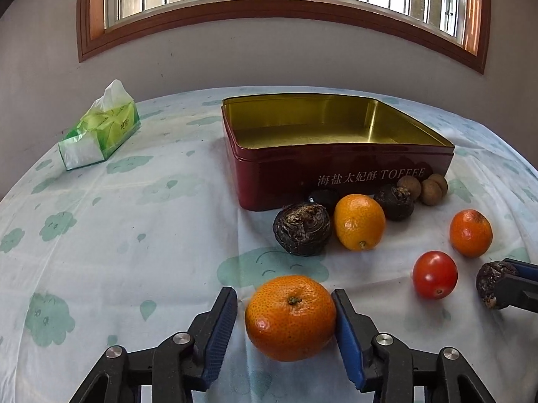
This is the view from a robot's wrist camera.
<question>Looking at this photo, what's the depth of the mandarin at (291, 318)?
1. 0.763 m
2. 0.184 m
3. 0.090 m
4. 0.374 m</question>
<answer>3.</answer>
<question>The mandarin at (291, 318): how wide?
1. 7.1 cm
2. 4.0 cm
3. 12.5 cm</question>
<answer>2.</answer>
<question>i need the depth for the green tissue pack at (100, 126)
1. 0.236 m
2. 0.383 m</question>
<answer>1.</answer>
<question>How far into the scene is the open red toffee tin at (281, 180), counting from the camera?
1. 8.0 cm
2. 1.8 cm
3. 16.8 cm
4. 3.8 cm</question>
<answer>3.</answer>
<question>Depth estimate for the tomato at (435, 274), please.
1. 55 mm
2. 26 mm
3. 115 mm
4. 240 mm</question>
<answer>3.</answer>
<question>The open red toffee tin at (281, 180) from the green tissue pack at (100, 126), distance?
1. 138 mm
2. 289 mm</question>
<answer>2.</answer>
